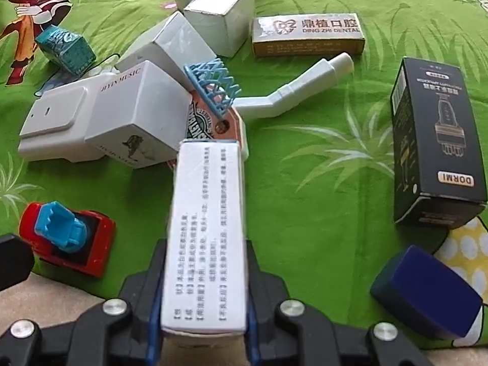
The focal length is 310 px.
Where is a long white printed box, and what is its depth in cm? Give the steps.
Pixel: (208, 227)
Edge pixels: (167, 235), (244, 239)
Span in pixels = sqrt((244 - 167)^2 + (239 - 235)^2) = 77 px
Actual span: about 2.4 cm
Distance = focal length * actual span / span in pixels = 310 * 2.4 / 77 = 9.7 cm
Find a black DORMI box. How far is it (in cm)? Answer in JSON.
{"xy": [435, 149], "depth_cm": 11.0}
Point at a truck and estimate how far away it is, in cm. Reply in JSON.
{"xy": [69, 237], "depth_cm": 14.3}
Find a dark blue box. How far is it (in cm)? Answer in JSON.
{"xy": [427, 291], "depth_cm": 9.5}
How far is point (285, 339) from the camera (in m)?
0.070
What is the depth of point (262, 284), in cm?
9.0
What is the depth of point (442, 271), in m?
0.096
